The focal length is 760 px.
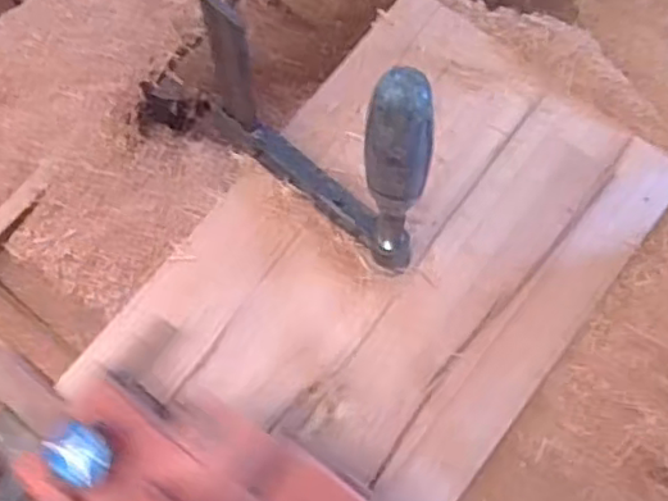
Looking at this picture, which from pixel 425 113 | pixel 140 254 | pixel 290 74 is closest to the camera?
pixel 425 113

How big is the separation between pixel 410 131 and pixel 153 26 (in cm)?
47.3

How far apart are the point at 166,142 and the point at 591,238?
16.05 inches

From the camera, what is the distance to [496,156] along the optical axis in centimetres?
54.4

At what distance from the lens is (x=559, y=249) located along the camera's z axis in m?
0.526

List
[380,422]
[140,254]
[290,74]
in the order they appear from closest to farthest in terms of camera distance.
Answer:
[380,422] → [140,254] → [290,74]

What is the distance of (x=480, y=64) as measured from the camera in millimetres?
568

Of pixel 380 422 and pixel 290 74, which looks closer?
pixel 380 422

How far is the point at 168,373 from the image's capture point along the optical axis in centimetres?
49.9

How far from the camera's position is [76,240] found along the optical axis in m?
0.691

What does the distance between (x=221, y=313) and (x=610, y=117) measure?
1.047 ft

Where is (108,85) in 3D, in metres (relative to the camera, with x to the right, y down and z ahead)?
(-0.213, -0.156, 0.707)

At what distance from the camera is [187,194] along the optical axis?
705 mm

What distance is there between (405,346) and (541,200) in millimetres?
141

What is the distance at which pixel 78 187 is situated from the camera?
27.24 inches

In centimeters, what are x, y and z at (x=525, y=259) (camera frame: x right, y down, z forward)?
(13.0, 0.6, 52.3)

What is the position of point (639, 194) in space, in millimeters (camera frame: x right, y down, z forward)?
(216, -40, 542)

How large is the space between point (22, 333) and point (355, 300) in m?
1.079

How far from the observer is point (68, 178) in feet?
2.276

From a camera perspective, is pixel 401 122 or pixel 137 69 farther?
pixel 137 69

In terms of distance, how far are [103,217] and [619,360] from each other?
45.1cm

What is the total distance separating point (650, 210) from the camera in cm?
54.2

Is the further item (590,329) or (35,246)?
(35,246)
